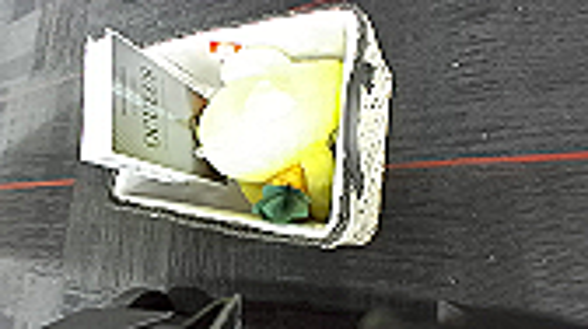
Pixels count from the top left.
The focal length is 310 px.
Give your best guess for how wide the yellow plush toy at (271, 117) is. [millimeters] Leave out the unit.
=> 173
